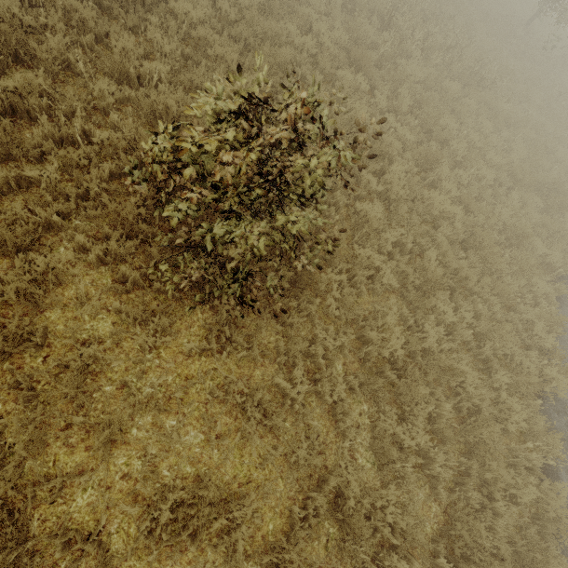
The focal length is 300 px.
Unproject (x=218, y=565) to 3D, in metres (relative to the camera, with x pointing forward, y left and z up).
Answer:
(3.25, 0.72, -3.08)

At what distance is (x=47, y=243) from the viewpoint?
3668mm

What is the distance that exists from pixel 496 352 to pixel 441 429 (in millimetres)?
2368

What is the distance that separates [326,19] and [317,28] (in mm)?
1354

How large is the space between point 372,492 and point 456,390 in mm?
2506

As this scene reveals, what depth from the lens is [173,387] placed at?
12.4 ft

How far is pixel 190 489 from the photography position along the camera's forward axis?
10.6 feet

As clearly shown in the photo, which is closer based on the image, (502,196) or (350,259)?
(350,259)

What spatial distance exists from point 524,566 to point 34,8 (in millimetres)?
11599

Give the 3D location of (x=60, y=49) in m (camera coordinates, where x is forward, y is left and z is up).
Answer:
(4.82, 3.60, 3.78)

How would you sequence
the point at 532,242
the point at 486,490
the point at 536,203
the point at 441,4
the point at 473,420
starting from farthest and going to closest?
the point at 441,4, the point at 536,203, the point at 532,242, the point at 473,420, the point at 486,490

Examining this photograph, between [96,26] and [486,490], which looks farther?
[96,26]

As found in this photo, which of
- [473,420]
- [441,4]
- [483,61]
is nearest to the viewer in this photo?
[473,420]

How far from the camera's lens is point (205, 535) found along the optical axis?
3314mm

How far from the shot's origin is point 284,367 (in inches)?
165

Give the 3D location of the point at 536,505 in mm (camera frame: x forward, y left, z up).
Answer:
(4813, -4097, -3586)

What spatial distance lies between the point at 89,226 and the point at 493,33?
21.6 metres

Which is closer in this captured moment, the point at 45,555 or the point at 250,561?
the point at 45,555

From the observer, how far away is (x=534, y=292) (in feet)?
24.8

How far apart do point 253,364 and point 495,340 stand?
4825 millimetres

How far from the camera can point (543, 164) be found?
10.9 m

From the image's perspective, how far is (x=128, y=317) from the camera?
3827 mm

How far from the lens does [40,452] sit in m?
3.08
